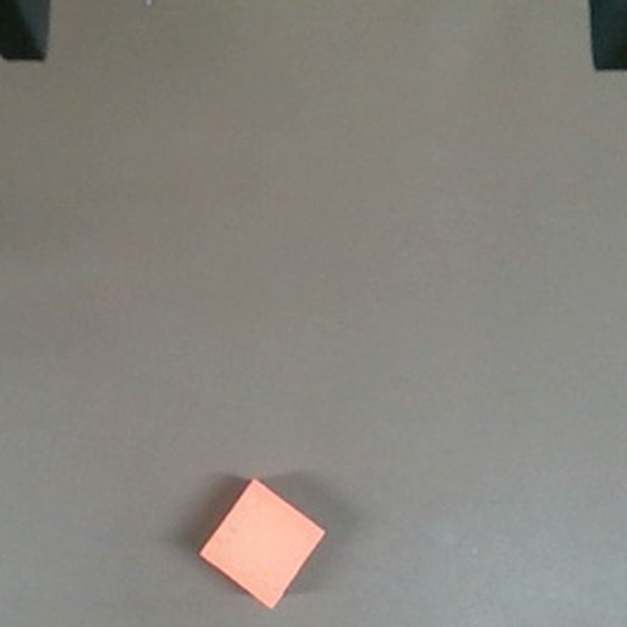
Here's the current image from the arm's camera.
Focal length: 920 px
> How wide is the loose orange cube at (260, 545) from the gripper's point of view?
approx. 0.06 m
